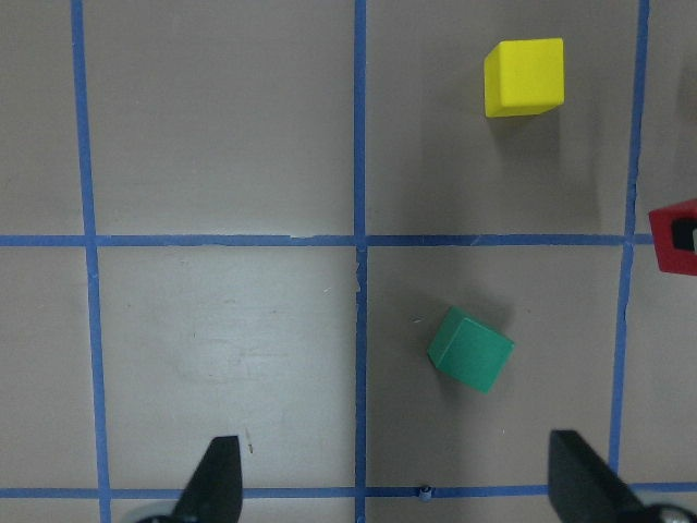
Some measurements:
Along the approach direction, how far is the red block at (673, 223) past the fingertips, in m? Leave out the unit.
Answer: 0.207
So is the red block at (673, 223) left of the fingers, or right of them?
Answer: right
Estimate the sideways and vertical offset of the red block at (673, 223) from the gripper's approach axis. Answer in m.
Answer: 0.215 right, 0.063 up
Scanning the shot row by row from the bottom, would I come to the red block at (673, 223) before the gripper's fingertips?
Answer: no
